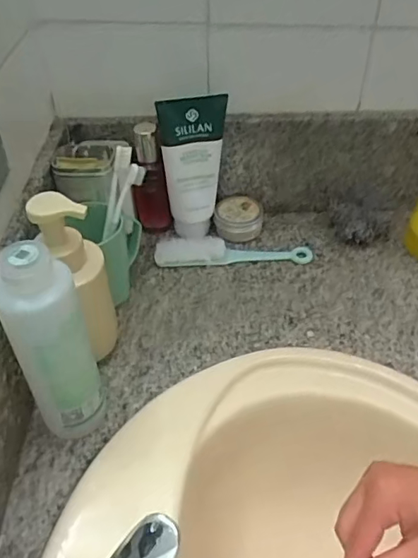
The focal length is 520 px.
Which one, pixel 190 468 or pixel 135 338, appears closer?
pixel 190 468

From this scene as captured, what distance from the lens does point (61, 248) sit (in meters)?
0.477

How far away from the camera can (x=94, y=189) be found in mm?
600

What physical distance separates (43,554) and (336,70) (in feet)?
1.985

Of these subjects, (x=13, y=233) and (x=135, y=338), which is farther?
(x=135, y=338)

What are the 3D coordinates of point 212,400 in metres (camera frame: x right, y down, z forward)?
(0.003, 0.122, 0.535)

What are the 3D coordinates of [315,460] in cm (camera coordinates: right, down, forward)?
(10.5, 18.0, 52.3)

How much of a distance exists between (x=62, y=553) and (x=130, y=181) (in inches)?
13.87

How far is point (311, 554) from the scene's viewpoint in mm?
518

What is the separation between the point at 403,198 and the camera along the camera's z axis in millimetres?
739

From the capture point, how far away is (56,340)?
1.396 ft

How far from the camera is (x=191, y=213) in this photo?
0.700 metres

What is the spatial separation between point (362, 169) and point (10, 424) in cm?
53.2

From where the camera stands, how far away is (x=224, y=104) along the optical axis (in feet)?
2.094

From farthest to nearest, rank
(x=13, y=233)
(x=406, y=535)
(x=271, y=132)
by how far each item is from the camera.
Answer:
(x=271, y=132) > (x=13, y=233) > (x=406, y=535)

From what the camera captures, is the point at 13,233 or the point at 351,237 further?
the point at 351,237

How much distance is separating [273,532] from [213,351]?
189 mm

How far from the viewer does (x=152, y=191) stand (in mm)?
680

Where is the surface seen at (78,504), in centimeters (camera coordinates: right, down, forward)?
(-11.2, 19.5, 46.8)

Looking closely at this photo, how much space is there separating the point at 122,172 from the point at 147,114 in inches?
6.18

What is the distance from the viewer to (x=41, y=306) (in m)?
0.399

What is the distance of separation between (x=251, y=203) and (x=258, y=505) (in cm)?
38.0

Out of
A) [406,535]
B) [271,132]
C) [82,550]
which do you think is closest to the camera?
[406,535]
